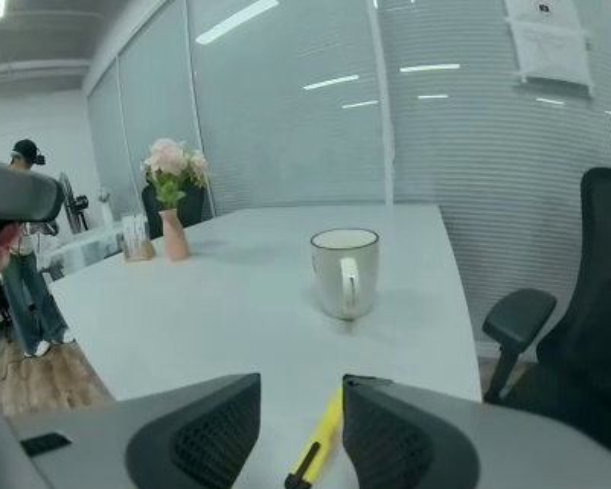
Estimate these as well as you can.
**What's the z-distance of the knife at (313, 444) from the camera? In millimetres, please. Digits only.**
120

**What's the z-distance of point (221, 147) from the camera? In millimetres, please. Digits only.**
1290

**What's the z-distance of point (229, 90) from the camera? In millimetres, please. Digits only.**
1140

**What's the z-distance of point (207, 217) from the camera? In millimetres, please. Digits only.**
1520

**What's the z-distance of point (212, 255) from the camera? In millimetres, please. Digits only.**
569

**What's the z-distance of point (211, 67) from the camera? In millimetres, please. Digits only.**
1136

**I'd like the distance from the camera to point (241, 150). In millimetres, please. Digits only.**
1233

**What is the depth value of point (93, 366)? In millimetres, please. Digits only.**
200

